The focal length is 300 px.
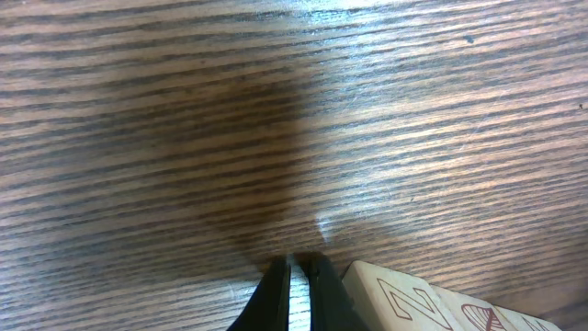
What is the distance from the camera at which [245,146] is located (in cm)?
8.2

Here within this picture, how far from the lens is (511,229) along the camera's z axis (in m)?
0.10

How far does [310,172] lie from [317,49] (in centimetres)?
3.3

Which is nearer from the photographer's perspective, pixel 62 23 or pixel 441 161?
pixel 62 23

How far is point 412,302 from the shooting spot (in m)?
0.09

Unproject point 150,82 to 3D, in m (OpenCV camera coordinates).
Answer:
(-0.036, -0.021, 0.074)

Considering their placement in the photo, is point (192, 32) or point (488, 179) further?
point (488, 179)

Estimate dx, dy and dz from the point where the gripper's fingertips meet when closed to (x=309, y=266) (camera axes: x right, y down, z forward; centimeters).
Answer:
(0.5, -0.2, 0.1)

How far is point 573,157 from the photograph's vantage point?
0.10m

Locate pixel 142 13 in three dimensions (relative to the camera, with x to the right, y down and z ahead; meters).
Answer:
(-0.036, -0.036, 0.069)

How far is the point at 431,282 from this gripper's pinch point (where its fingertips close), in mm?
51

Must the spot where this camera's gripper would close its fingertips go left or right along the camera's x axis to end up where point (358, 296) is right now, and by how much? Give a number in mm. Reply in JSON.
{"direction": "right", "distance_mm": 20}

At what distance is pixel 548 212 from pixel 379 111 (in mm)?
73

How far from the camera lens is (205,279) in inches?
3.72

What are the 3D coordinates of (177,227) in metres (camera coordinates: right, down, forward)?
(-0.034, 0.018, 0.087)

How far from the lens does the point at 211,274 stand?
94 millimetres

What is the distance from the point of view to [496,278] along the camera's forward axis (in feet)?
0.35

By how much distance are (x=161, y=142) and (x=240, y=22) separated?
0.04m

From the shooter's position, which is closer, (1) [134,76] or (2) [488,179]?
(1) [134,76]

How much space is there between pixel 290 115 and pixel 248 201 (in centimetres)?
2.8

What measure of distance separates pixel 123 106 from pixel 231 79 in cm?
2.8

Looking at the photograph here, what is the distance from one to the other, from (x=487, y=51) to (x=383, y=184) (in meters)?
0.05

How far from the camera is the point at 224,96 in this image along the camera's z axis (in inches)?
3.03

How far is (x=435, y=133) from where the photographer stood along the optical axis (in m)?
0.09
